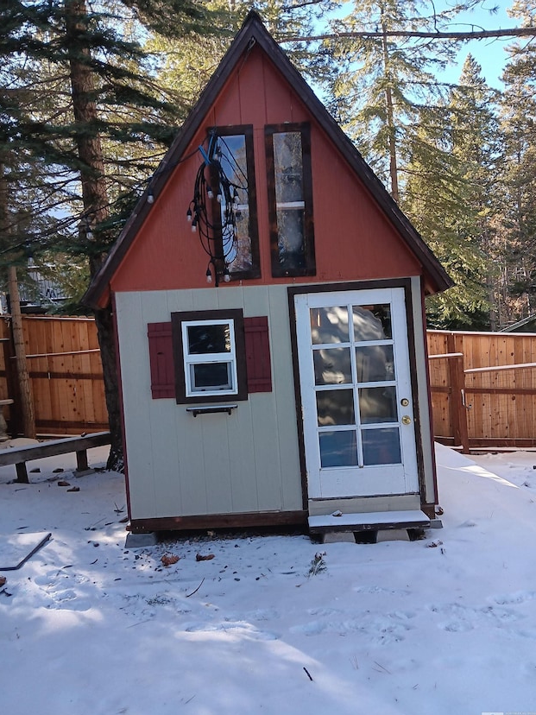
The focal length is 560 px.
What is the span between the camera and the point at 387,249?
5.20 m

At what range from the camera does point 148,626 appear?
3714 millimetres

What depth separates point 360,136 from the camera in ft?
38.1

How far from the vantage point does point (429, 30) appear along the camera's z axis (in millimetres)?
7563

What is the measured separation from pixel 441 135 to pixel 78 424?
9.30 meters

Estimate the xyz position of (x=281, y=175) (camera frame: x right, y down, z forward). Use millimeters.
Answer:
(129, -1693, 5235)

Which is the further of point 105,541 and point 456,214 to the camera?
point 456,214

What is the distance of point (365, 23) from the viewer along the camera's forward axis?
10623mm

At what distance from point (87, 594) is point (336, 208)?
12.7 feet

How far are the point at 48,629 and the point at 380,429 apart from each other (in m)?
3.17

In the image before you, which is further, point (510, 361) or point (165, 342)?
point (510, 361)

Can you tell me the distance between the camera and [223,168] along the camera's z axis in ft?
17.2

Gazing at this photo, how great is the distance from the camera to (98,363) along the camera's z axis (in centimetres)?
1082

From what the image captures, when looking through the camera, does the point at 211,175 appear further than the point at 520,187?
No

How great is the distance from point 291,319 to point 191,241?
3.88 feet

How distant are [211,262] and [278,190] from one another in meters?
0.91

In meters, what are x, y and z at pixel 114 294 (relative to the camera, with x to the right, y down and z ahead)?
(-1.44, -0.60, 5.26)

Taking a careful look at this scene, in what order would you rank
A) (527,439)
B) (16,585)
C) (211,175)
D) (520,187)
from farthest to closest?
(520,187), (527,439), (211,175), (16,585)

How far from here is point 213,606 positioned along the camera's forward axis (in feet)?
13.0

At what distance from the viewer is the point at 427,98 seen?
1148 centimetres

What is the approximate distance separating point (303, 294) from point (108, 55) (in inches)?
190

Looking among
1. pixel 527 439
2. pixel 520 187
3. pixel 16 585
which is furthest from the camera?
pixel 520 187

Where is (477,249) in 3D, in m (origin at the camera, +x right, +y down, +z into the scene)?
(4.40, -2.27, 11.78)
